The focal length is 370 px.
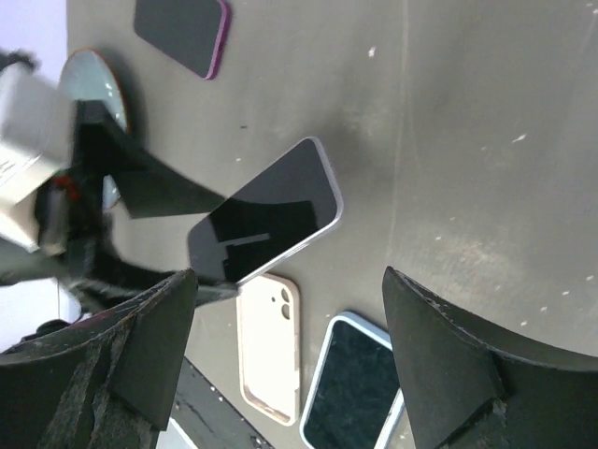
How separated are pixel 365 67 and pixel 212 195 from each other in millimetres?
148

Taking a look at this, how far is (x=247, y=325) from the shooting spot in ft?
1.280

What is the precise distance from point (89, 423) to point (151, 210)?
0.230 m

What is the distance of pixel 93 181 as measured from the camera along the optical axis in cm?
21.5

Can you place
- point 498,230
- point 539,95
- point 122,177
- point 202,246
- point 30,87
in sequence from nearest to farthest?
point 30,87 → point 539,95 → point 498,230 → point 122,177 → point 202,246

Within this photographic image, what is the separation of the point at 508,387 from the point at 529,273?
186mm

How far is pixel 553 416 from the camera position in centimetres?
5.4

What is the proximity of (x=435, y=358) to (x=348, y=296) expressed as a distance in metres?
0.211

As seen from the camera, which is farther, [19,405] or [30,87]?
[30,87]

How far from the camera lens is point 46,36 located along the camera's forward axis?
1.805 feet

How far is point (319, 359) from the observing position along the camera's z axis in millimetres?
335

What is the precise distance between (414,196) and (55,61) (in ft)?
2.000

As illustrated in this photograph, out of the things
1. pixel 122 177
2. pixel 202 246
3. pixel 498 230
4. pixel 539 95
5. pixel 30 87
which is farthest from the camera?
pixel 202 246

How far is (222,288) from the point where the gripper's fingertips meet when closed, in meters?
0.112

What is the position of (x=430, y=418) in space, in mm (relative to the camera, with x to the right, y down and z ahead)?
(35, 51, 96)

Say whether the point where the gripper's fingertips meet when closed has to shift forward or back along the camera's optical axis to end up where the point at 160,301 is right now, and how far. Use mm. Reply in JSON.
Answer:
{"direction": "back", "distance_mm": 40}

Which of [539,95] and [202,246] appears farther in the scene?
[202,246]

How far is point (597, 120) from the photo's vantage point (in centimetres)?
18.5

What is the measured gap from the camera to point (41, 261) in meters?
0.182

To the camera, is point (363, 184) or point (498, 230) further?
point (363, 184)

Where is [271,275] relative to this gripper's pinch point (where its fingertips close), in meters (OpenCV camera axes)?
(-0.023, 0.026, 0.204)

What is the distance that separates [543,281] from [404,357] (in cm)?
14.4

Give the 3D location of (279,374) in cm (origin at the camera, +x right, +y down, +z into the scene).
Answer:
(-1.9, 15.0, 37.2)

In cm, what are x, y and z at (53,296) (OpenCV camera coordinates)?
(-51.9, 14.7, 76.7)

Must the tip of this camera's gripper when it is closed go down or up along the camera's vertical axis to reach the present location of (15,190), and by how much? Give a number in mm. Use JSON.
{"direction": "up", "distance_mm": 36}

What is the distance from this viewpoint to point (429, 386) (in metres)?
0.097

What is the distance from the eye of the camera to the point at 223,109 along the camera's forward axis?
0.357m
